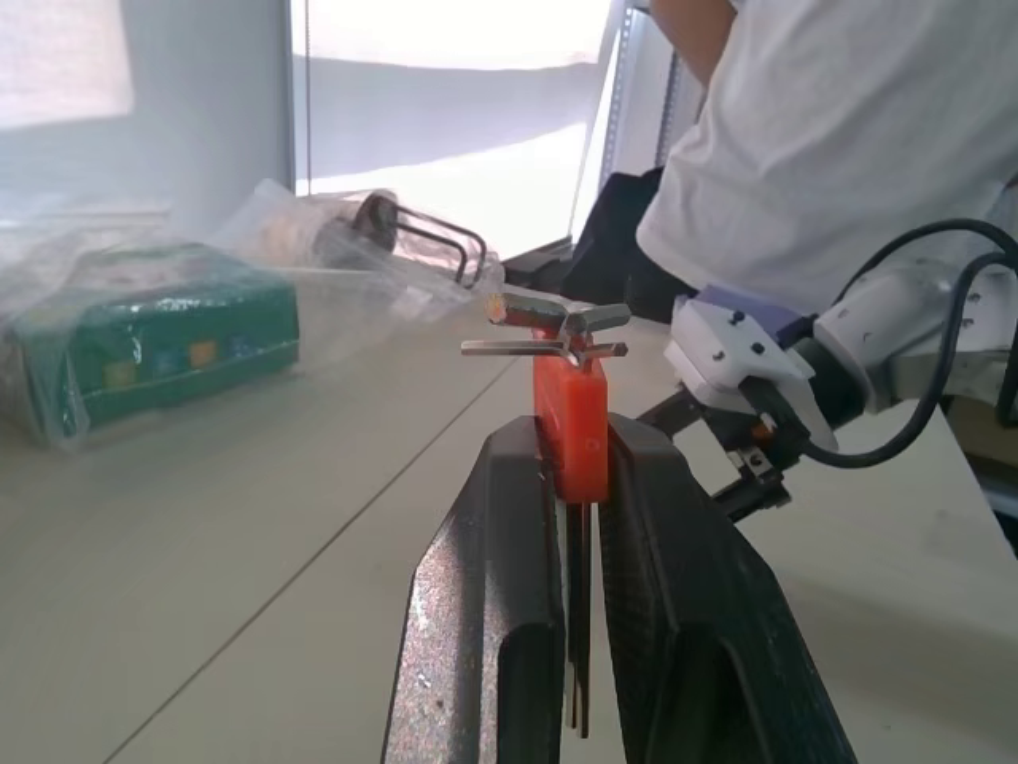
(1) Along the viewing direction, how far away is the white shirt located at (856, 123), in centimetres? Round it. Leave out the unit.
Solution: 64
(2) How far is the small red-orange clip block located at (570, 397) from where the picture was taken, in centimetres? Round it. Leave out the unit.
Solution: 8
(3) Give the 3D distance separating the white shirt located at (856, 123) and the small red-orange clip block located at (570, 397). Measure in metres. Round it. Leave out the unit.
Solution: 0.71
